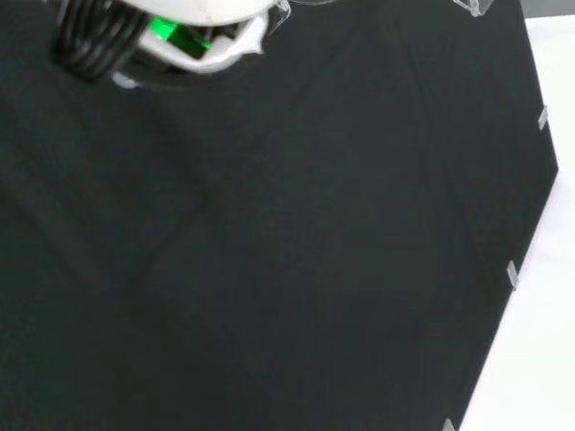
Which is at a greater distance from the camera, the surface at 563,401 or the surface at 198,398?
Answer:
That would be the surface at 563,401.
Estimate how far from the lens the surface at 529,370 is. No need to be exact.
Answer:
757 mm, roughly.
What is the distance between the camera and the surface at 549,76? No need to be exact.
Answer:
I'd say 1154 mm.
